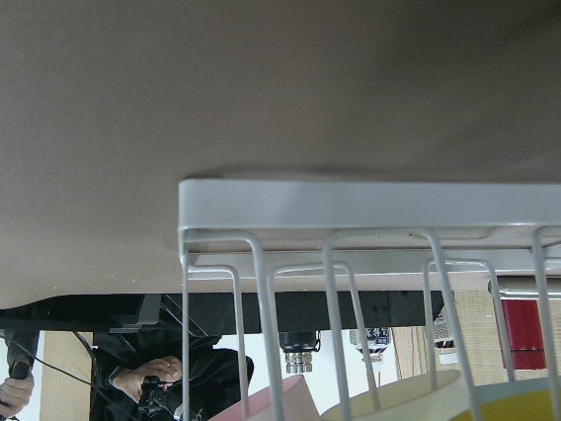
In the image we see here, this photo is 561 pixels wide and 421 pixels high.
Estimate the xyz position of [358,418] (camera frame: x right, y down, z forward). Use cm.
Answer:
(3.5, 9.3, 20.3)

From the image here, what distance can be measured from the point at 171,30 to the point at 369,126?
52 mm

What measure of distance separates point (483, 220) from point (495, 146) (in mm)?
31

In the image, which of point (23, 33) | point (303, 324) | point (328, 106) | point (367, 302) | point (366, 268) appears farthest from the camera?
point (367, 302)

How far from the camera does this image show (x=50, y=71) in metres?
0.08

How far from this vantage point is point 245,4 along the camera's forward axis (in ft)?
0.21

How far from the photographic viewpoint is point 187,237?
157 mm

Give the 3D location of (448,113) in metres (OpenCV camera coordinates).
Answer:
(0.036, -0.021, 0.100)

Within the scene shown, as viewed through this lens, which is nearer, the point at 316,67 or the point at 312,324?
the point at 316,67

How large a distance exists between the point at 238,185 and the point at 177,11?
69 millimetres

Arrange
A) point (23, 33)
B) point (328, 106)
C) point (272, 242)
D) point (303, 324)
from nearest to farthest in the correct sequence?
point (23, 33), point (328, 106), point (272, 242), point (303, 324)

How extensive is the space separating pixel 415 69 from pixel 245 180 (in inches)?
2.50

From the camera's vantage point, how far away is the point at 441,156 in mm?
126

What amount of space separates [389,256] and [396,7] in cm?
21.3

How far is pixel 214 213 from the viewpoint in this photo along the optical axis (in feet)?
0.42

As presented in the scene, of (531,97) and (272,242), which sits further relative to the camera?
(272,242)

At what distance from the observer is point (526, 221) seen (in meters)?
0.15

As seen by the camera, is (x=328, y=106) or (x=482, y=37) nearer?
(x=482, y=37)

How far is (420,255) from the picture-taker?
0.27 metres

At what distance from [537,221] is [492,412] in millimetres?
77

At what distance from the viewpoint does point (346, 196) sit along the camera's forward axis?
0.14 m

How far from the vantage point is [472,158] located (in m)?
0.13

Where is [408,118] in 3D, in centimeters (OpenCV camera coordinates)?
(2.8, -2.0, 10.2)
